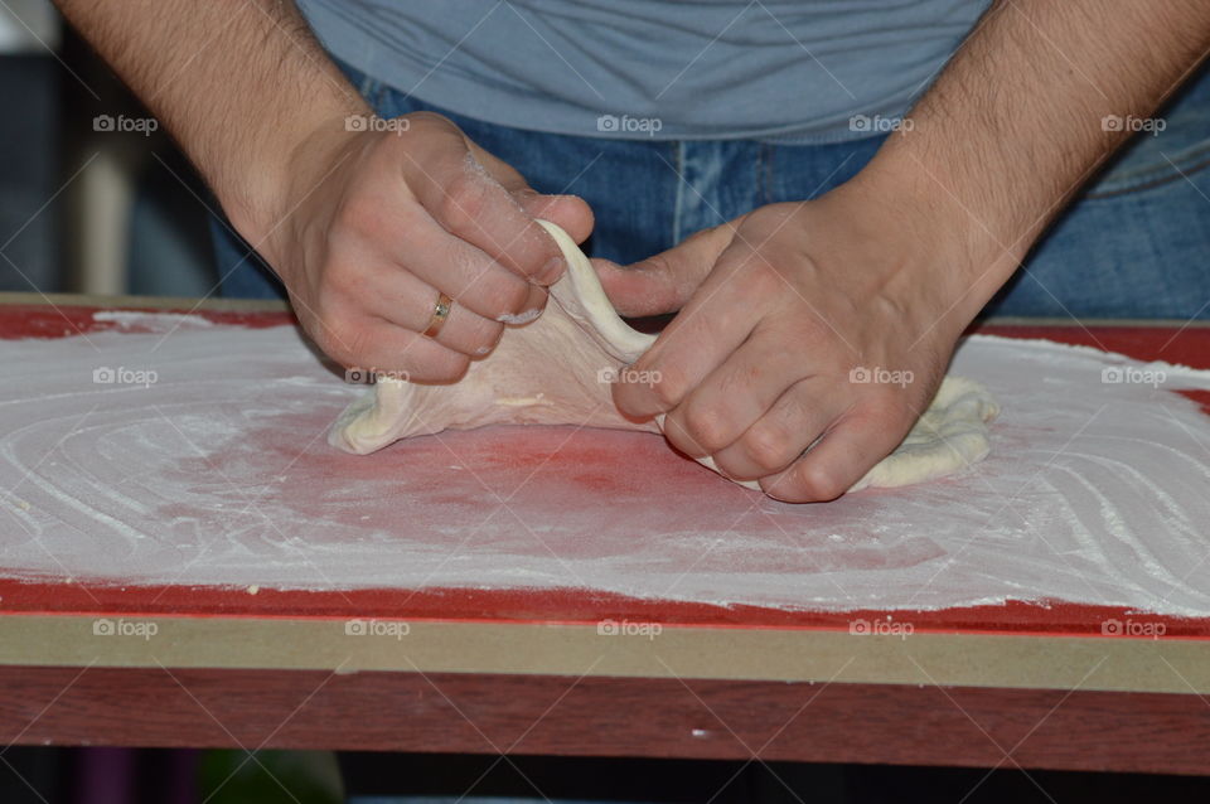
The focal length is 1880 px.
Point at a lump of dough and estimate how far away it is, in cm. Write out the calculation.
Position in the image: (585, 372)
Edge pixels: (353, 402), (993, 417)
Size in pixels = sqrt((993 - 353)^2 + (417 - 402)^2) = 640 px
True size: about 26.0 cm
Distance = focal length * true size / size in pixels = 1880 * 26.0 / 640 = 76.4 cm
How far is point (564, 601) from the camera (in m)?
0.614
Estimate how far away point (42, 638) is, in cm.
59.1
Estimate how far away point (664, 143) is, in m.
0.892
